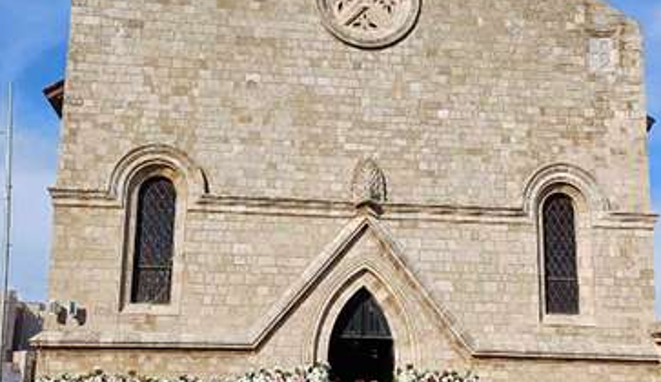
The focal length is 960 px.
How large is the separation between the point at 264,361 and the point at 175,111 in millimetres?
5491

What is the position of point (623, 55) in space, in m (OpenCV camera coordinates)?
(6.69, -3.09, 21.83)

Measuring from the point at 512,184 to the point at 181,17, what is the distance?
7946 millimetres

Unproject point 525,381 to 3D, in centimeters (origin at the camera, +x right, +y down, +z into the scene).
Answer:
(399, 390, 1961)

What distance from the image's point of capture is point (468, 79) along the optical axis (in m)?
21.2

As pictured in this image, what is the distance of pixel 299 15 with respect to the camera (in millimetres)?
21042

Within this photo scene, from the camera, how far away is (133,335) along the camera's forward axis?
19044 millimetres

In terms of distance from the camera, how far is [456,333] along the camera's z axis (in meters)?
19.3

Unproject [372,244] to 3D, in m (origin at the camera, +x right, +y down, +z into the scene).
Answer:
(0.86, 1.10, 19.66)

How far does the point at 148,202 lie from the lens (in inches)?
795

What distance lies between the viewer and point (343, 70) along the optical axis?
21.0m

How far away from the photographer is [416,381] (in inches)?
741

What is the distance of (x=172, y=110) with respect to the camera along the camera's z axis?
66.2 ft

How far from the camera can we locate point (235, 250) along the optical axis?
19693 millimetres

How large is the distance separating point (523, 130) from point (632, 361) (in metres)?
5.44

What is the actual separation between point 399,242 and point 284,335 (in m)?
3.09

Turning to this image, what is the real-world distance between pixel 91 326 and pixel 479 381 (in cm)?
780

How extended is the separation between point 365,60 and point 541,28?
418cm
